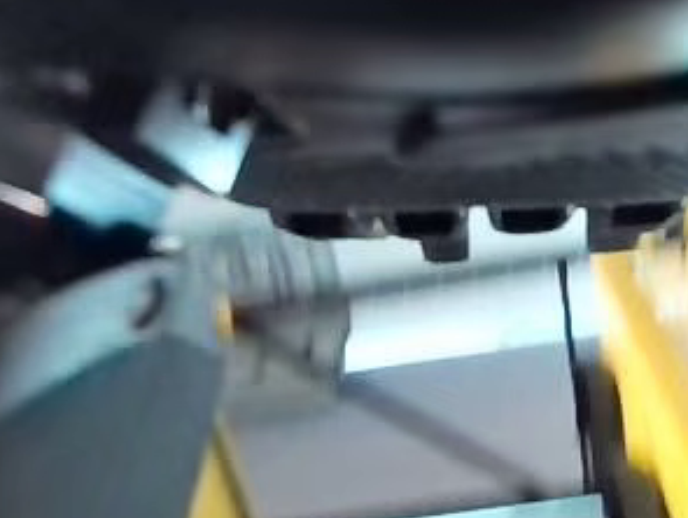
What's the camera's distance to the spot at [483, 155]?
6.1 centimetres.
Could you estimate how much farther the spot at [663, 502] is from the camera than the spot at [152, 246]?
53.1 centimetres.
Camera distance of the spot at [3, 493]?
5.6 centimetres.
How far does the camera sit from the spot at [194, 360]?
7.3 centimetres.
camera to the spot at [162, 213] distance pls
6.5 centimetres.
